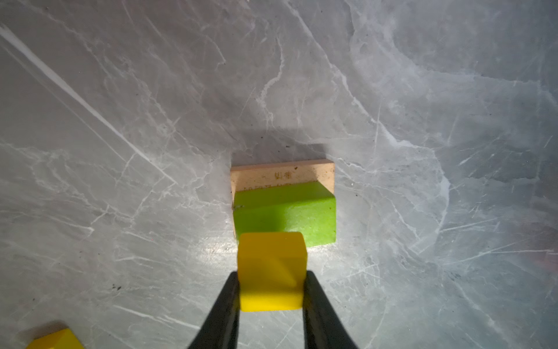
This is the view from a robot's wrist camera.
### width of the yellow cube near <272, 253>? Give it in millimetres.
29

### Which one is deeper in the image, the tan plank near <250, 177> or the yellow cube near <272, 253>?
tan plank

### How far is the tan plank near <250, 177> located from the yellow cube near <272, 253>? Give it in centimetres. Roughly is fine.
6

